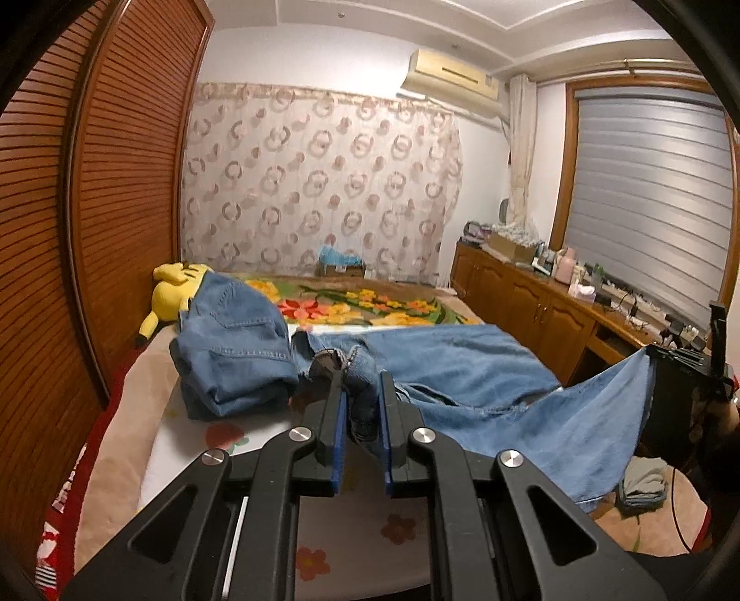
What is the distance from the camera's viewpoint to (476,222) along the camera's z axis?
2274 millimetres

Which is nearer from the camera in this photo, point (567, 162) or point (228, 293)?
point (228, 293)

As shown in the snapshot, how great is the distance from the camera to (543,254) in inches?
71.28

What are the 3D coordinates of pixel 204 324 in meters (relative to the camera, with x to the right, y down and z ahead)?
(-0.224, 0.019, 0.363)

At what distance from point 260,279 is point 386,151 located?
1.447m

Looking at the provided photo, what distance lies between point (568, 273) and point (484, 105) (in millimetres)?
1601

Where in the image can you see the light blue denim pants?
(463, 365)

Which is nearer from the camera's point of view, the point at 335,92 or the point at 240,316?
the point at 240,316

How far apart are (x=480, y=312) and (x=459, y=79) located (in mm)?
1977

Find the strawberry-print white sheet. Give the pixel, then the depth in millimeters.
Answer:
[194,439], 263 millimeters

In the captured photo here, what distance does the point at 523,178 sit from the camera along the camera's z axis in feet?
6.411

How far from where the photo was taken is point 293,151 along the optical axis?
189.1 centimetres

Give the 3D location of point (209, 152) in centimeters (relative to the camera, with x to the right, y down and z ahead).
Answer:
(-116.7, -121.4, 171.8)

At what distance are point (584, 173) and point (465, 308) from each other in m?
1.466

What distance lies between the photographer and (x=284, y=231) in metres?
2.135

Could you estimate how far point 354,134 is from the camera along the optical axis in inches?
76.08

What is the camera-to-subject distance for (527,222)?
6.581ft

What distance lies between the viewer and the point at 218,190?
187.3 centimetres

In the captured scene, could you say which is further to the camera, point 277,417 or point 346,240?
point 346,240
